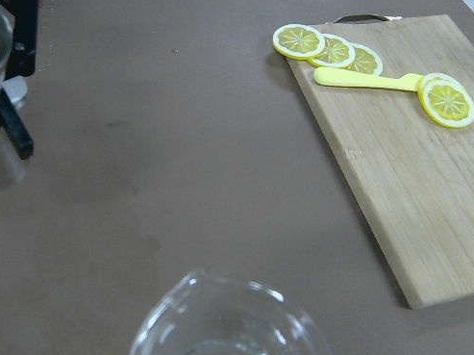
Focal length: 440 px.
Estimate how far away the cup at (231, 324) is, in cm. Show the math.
Physical size ≈ 13.5 cm
Endpoints: (142, 324), (314, 324)
Size in the image = 314 − 142 = 172 px
Depth = focal length × physical size ÷ size in the image = 440 × 13.5 ÷ 172 = 34.5 cm
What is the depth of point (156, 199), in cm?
39.8
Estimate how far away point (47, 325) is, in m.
0.328
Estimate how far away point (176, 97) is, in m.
0.470
